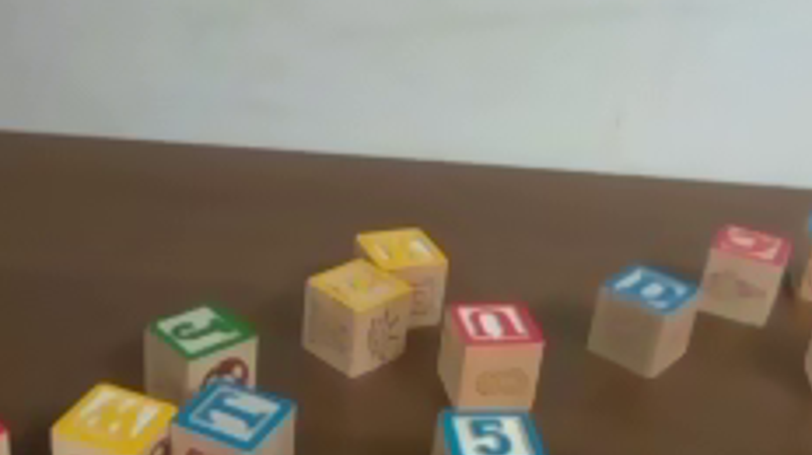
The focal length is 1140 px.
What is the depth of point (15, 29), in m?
0.605
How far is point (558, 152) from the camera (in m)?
0.622
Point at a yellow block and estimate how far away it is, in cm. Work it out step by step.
Position in the image: (120, 421)
Endpoints: (74, 407), (161, 435)
Apparent size = √((161 - 74)² + (435 - 407)²) = 91 px
Physical size ≈ 3.0 cm
Distance from the camera = focal length × physical size / apparent size = 1140 × 3.0 / 91 = 37.6 cm
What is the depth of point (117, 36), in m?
0.604
